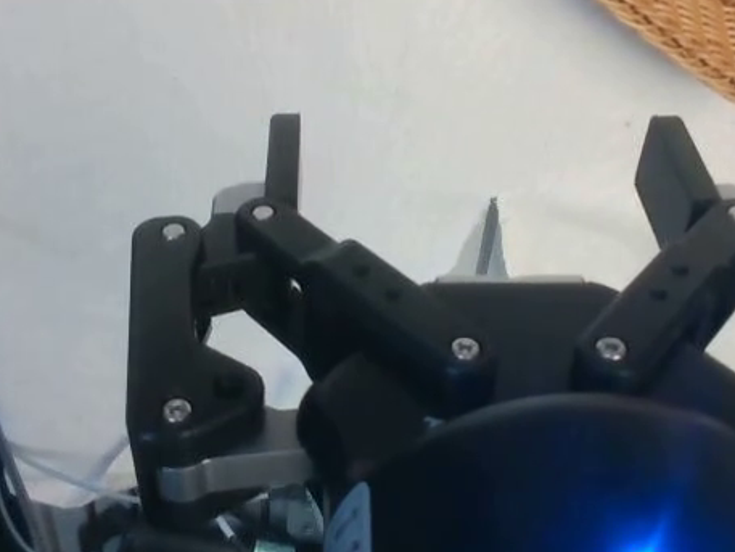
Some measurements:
* **range to pixel x=417, y=0:** 23 in
* **pixel x=103, y=527 or pixel x=640, y=42 in front:** Pixel x=640, y=42
* **range to pixel x=608, y=272:** 29 in
* **measured distance pixel x=608, y=272 to pixel x=103, y=527:** 20 in
* **depth diff pixel x=539, y=251 - pixel x=467, y=55:** 4 in
* **viewer distance to pixel x=57, y=457:** 33 in
* **pixel x=57, y=457 to pixel x=640, y=42 straight line:** 23 in
